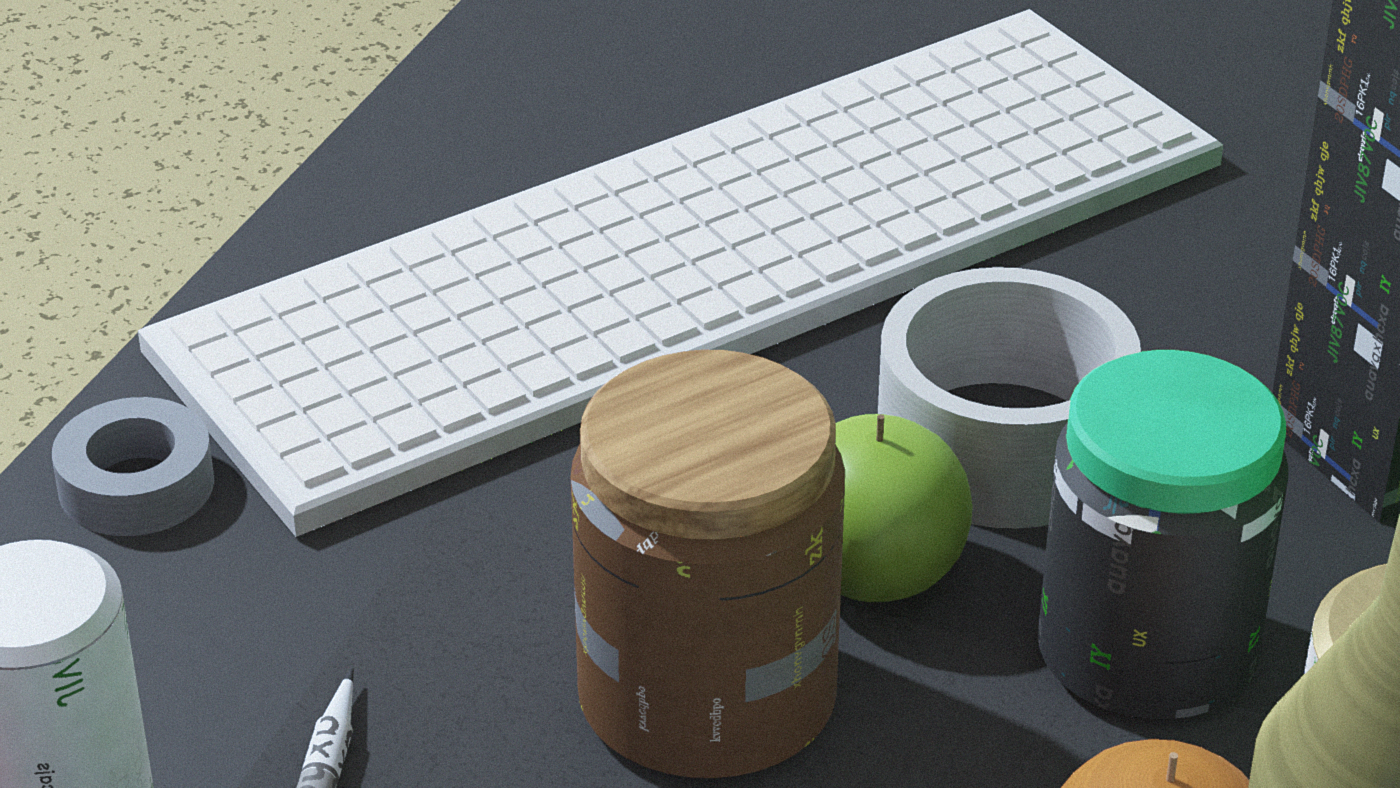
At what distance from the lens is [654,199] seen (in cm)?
119.6

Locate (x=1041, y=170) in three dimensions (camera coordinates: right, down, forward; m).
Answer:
(0.140, -0.092, 1.213)

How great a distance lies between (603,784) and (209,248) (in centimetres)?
165.4

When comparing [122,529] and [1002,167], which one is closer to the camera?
[122,529]

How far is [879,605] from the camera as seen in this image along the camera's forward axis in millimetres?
1031

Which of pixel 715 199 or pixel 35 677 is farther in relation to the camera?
pixel 715 199

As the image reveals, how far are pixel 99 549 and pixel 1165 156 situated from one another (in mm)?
468

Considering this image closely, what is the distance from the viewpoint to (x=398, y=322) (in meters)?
1.136

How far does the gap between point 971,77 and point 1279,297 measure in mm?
177

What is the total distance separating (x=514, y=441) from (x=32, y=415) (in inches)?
53.50

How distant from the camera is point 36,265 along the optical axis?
99.63 inches

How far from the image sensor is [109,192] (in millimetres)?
2617

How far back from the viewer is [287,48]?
280.7 cm

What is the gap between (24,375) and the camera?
94.90 inches

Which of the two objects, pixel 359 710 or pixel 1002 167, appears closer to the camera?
pixel 359 710

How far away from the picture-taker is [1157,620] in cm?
95.2

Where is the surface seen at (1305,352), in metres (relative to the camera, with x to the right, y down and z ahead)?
(0.219, -0.015, 1.072)

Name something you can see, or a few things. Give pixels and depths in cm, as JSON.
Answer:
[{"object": "jar", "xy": [1163, 534], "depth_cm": 92.9}]
